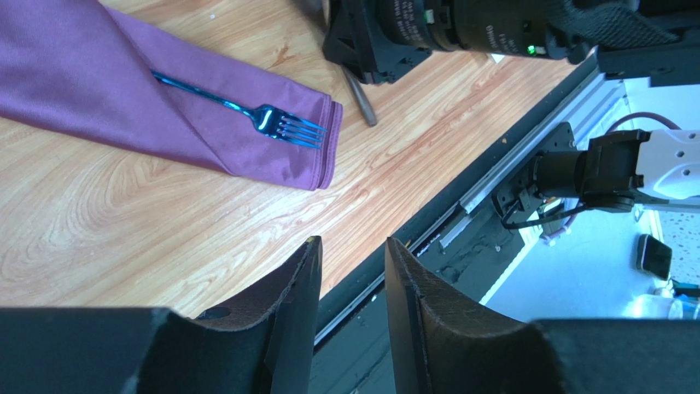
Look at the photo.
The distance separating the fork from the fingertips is 17.3 centimetres.
